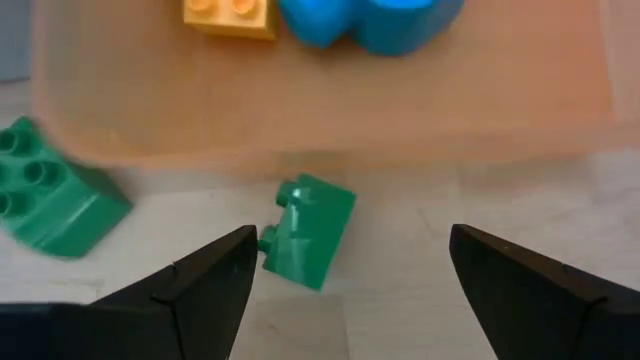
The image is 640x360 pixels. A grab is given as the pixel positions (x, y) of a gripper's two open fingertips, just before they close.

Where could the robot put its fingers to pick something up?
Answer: [[253, 202], [366, 249]]

